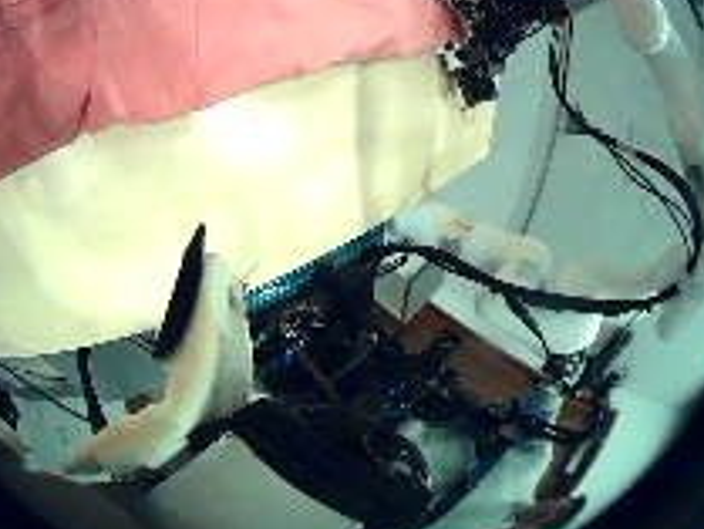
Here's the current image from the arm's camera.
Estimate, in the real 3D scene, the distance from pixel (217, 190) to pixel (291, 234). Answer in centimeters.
12.1
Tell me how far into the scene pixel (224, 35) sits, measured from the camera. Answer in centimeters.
11.7
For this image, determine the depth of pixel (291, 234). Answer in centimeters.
32.6
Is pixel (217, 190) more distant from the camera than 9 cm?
Yes
